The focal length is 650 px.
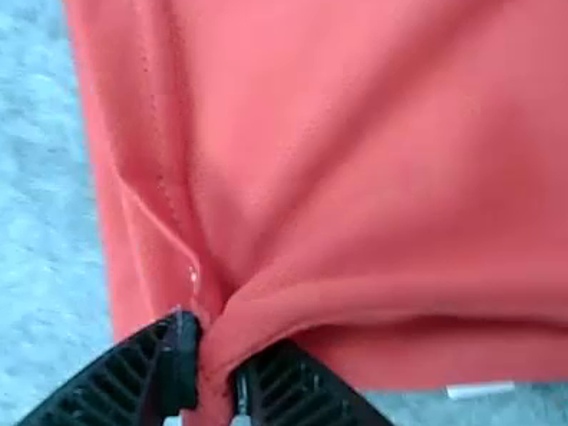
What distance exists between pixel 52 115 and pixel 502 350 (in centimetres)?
10.8

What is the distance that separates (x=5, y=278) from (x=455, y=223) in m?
0.10

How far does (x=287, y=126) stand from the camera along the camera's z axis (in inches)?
5.12

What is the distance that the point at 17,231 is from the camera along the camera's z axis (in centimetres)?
14.8

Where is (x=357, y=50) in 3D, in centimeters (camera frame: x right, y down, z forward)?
(1.4, -3.1, 12.6)

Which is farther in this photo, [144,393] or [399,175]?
[399,175]

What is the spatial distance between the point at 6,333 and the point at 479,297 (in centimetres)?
10.8

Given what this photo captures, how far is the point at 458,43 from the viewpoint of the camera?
5.01 inches

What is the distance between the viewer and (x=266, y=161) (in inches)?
5.17

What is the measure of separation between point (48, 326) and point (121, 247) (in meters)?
0.03

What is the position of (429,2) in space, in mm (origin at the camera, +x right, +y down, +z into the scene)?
(27, -39, 124)

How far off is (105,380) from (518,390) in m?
0.09

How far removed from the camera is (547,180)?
13.0 centimetres

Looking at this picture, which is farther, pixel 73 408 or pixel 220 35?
pixel 220 35

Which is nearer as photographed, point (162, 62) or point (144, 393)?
point (144, 393)

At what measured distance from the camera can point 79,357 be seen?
15.3 centimetres

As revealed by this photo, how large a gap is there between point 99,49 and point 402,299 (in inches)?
3.06

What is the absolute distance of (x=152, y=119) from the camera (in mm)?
133

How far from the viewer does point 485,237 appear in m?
0.13

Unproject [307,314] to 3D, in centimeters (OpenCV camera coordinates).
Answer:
(0.5, 2.0, 12.6)

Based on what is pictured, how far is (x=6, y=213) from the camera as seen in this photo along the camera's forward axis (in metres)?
0.15
